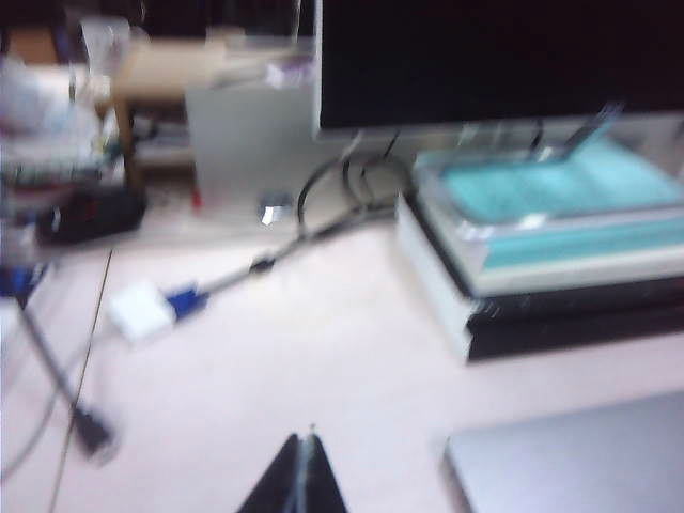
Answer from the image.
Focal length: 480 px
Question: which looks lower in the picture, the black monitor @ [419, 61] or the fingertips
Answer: In the picture, the fingertips appear lower than the black monitor @ [419, 61].

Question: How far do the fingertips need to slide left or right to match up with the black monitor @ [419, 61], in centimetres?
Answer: Estimate: 5.6 cm to the right.

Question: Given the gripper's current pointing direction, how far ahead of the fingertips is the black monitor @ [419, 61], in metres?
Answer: 0.317 m forward.

